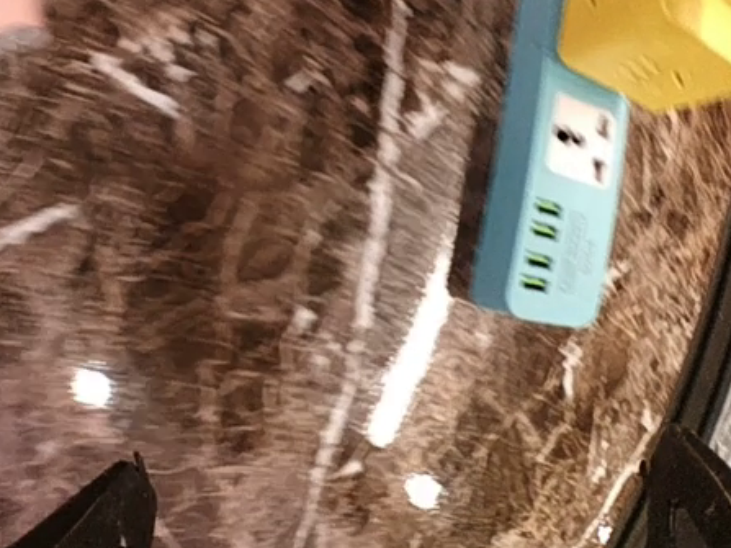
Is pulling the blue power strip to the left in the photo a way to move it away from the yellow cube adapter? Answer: Yes
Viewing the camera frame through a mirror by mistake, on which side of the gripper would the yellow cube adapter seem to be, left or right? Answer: Left
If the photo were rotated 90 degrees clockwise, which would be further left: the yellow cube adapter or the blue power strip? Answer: The blue power strip
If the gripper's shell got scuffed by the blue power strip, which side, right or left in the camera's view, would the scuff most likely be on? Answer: Right
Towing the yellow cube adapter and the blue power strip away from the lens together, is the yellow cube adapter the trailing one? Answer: Yes
